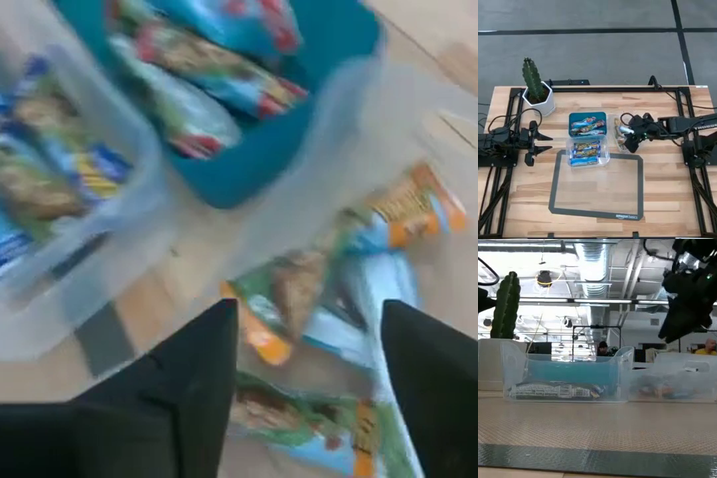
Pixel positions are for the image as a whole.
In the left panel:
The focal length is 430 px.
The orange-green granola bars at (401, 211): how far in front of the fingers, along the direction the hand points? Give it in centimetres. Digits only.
10.5
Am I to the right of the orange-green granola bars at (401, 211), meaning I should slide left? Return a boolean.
false
